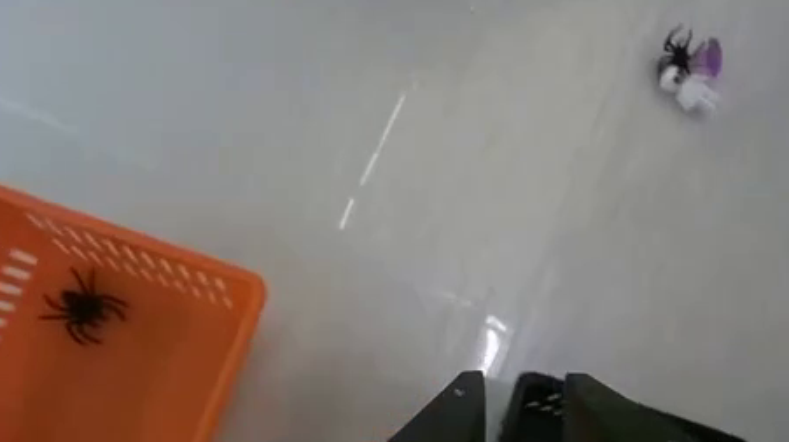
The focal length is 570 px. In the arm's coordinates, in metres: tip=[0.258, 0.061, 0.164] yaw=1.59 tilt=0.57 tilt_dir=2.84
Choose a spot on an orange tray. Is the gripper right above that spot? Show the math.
Orange tray: at (32, 390)
Where the gripper would land: (426, 402)
Offset right in the image: about -0.168 m
Offset up in the image: about 0.003 m
Image right, in the arm's axes = (cos(yaw), sin(yaw)) = (cos(1.59), sin(1.59)) = (-0.019, 1.000)
Image up, in the arm's axes = (-sin(yaw), cos(yaw)) = (-1.000, -0.019)
Move = offset right * image right + offset up * image up = -0.168 * (-0.019, 1.000) + 0.003 * (-1.000, -0.019) = (0.000, -0.168) m
New position = tip + move = (0.258, 0.061) + (0.000, -0.168) = (0.258, -0.107) m
Distance to move = sqrt(0.000^2 + (-0.168)^2) = 0.168 m
Lined up (within 0.02 m)? 0.168 >= 0.02, so no
